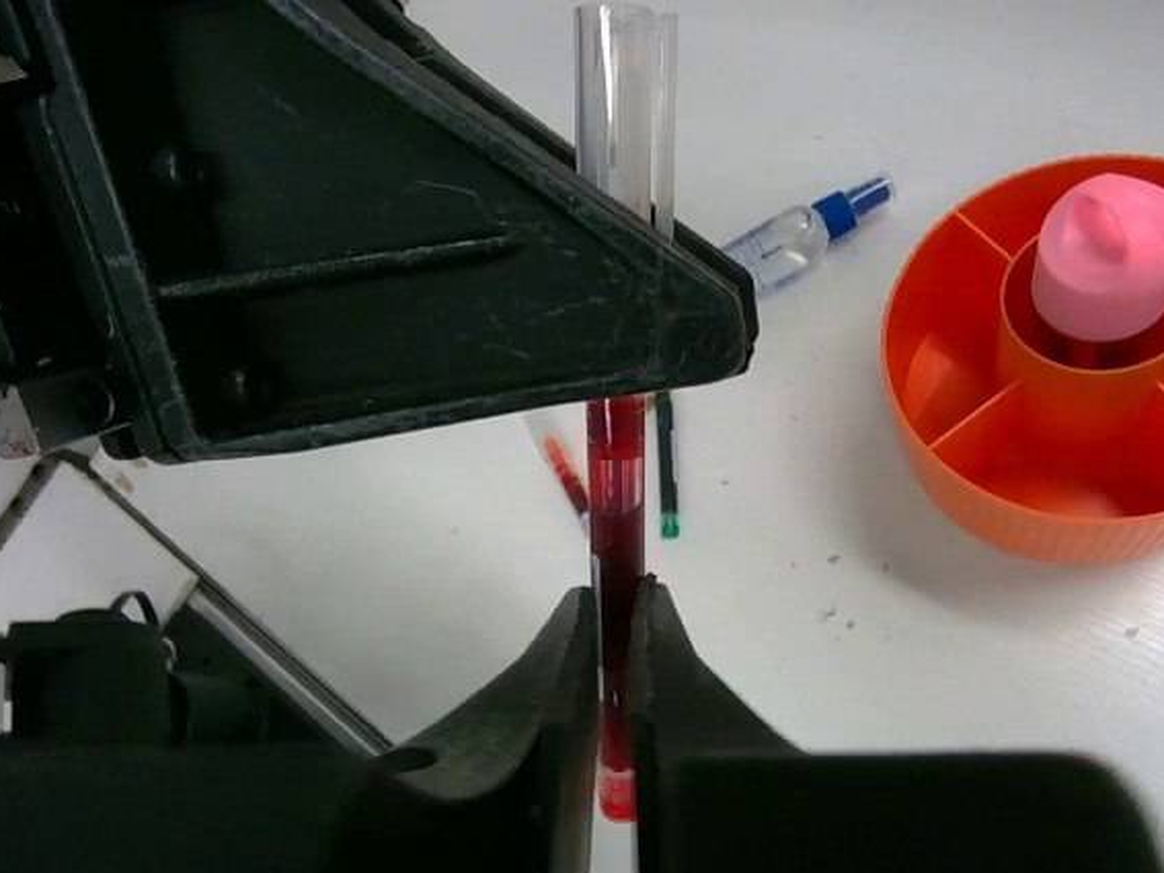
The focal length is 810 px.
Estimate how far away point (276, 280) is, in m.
0.115
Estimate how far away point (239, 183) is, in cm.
11.1
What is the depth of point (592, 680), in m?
0.097
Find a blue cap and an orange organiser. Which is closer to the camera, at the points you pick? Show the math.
Blue cap: pixel (848, 206), depth ≈ 42.5 cm
Orange organiser: pixel (1105, 461), depth ≈ 32.2 cm
Compare the depths: 32.2 < 42.5
Answer: orange organiser
